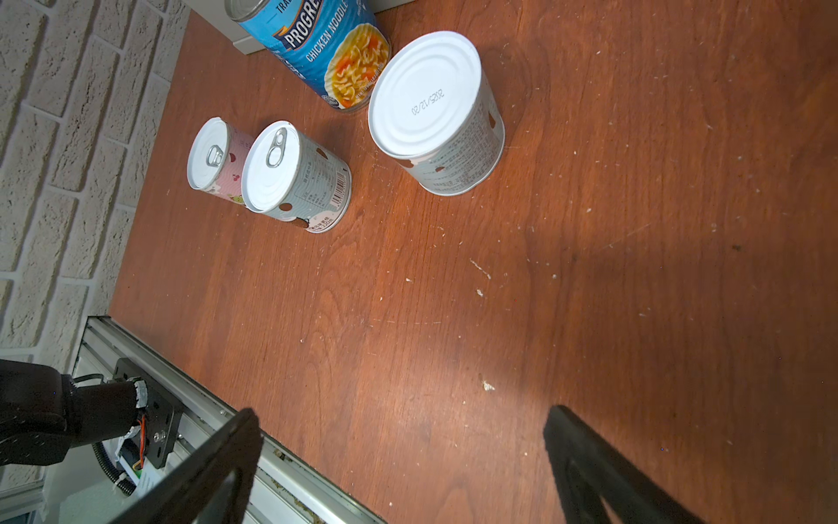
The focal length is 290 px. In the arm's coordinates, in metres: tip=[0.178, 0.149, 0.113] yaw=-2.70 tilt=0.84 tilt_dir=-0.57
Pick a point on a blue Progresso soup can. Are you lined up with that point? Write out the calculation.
Blue Progresso soup can: pixel (324, 37)
Going straight down, the gripper lands at: (485, 373)
Offset right in the image ≈ -0.091 m
Offset up in the image ≈ 0.230 m
Image right, in the arm's axes = (cos(yaw), sin(yaw)) = (cos(-2.70), sin(-2.70)) = (-0.904, -0.427)
Image up, in the arm's axes = (-sin(yaw), cos(yaw)) = (0.427, -0.904)
Move = offset right × image right + offset up × image up = -0.091 × (-0.904, -0.427) + 0.230 × (0.427, -0.904) = (0.180, -0.169) m
Goal = tip + move = (0.178, 0.149) + (0.180, -0.169) = (0.358, -0.020) m
Distance to move = √(0.180² + (-0.169)²) = 0.247 m
Lined up (within 0.02 m)? 0.247 ≥ 0.02, so no
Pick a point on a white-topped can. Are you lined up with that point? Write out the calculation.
White-topped can: pixel (222, 144)
Going straight down, the gripper lands at: (485, 373)
Offset right in the image ≈ -0.238 m
Offset up in the image ≈ 0.196 m
Image right, in the arm's axes = (cos(yaw), sin(yaw)) = (cos(-2.70), sin(-2.70)) = (-0.904, -0.427)
Image up, in the arm's axes = (-sin(yaw), cos(yaw)) = (0.427, -0.904)
Move = offset right × image right + offset up × image up = -0.238 × (-0.904, -0.427) + 0.196 × (0.427, -0.904) = (0.299, -0.076) m
Goal = tip + move = (0.178, 0.149) + (0.299, -0.076) = (0.477, 0.073) m
Distance to move = √(0.299² + (-0.076)²) = 0.309 m
Lined up (within 0.02 m)? 0.309 ≥ 0.02, so no
